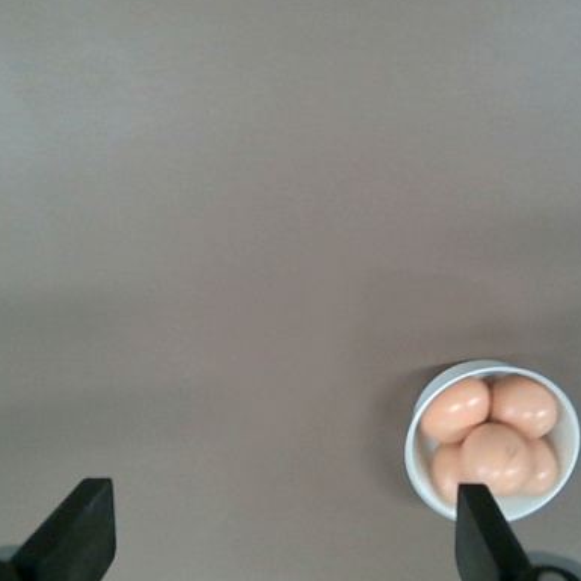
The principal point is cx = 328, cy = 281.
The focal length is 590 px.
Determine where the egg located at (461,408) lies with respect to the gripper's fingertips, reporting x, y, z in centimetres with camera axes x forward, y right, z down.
23.0, 10.1, 2.6

